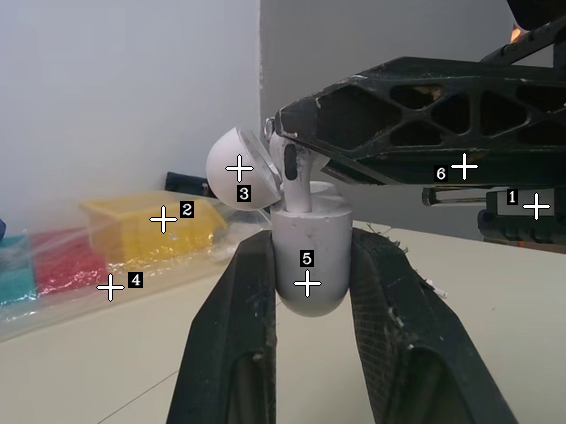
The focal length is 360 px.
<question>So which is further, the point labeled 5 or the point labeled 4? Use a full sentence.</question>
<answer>Measured from the camera, the farther of the point labeled 5 and the point labeled 4 is the point labeled 4.</answer>
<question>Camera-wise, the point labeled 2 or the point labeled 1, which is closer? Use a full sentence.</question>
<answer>The nearer to the camera, of the point labeled 2 and the point labeled 1, is the point labeled 1.</answer>
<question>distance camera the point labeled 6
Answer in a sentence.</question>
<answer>The camera's distance to the point labeled 6 comes out to 73 mm.</answer>
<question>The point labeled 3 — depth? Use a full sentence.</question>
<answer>The camera sees the point labeled 3 at a depth of 80 mm.</answer>
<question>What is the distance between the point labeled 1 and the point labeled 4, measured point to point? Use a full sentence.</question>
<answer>Between the point labeled 1 and the point labeled 4, the distance is 401 mm.</answer>
